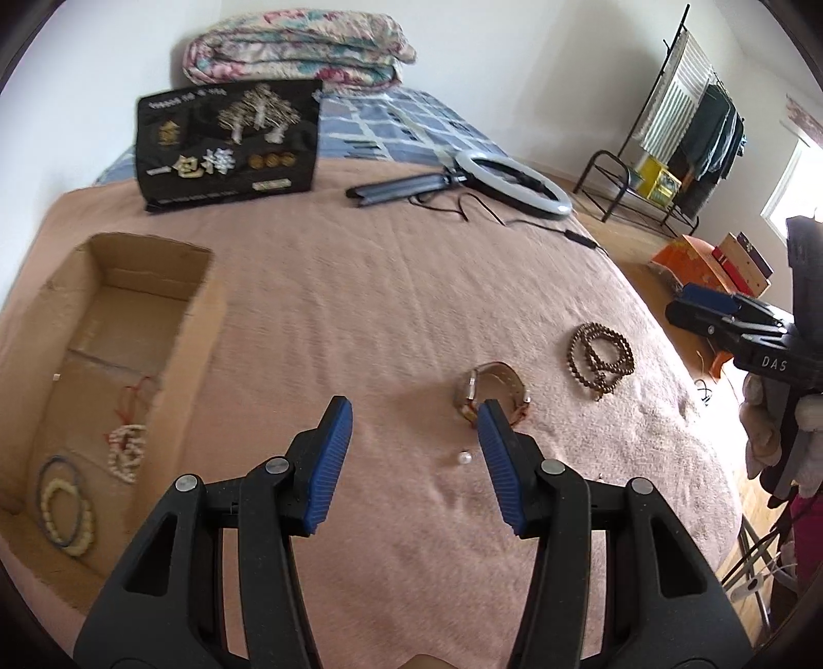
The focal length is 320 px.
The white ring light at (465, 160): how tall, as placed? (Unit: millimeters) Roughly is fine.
Approx. 32 mm.

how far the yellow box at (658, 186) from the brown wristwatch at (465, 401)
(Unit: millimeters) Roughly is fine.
Approx. 2234 mm.

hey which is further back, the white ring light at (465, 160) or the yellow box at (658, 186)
The yellow box.

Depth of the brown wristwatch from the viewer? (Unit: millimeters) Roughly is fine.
Approx. 221 mm.

